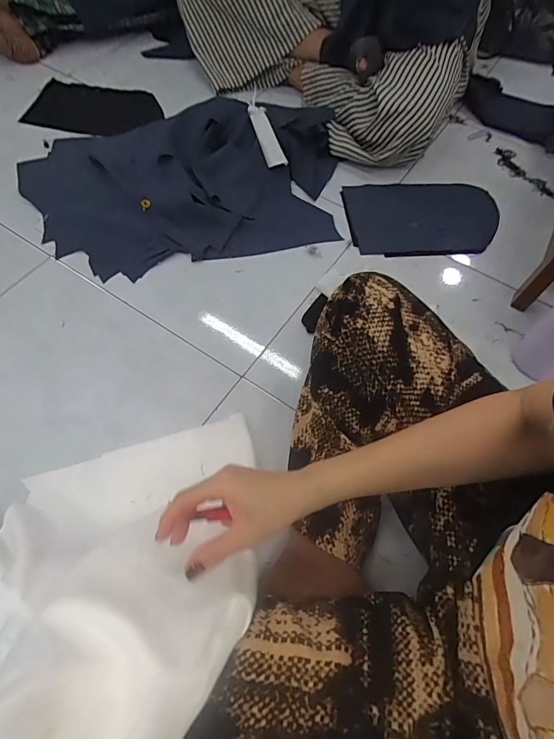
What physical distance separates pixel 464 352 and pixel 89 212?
0.628m

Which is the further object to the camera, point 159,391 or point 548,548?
point 159,391

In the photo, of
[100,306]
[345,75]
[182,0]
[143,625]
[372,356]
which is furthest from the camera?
[182,0]

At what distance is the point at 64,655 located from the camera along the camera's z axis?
301mm

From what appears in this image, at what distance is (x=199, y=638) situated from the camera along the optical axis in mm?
318

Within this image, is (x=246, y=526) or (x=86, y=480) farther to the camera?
(x=86, y=480)

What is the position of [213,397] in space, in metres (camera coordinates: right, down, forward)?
(-0.091, 0.039, 0.566)

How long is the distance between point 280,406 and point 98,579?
294 mm

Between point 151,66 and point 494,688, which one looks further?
point 151,66

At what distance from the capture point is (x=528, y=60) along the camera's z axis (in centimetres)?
90.5

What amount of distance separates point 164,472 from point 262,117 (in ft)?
2.032

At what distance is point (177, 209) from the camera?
0.665m

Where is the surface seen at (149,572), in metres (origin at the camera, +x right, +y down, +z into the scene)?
(-0.117, 0.186, 0.366)

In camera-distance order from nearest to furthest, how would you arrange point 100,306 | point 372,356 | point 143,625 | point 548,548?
point 548,548 → point 143,625 → point 372,356 → point 100,306

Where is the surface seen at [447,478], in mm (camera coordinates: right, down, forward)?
(152, 97, 355)

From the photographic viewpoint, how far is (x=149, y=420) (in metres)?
0.548

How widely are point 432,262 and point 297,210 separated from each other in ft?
0.843

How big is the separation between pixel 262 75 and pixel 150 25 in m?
0.289

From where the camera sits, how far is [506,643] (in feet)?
0.813

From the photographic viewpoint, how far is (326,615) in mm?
366

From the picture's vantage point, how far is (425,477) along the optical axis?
0.356m

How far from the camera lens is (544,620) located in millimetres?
232

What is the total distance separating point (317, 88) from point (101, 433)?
791 millimetres
